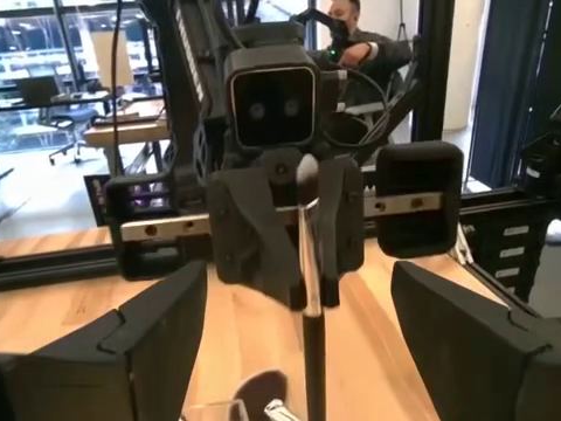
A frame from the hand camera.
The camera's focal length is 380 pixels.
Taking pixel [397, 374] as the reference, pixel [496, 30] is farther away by 2.08 meters.
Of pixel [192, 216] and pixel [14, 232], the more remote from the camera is pixel [14, 232].
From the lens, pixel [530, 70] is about 2.23 meters away.
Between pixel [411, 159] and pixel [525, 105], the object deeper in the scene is pixel [525, 105].
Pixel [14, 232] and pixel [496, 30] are 3.62 meters apart.
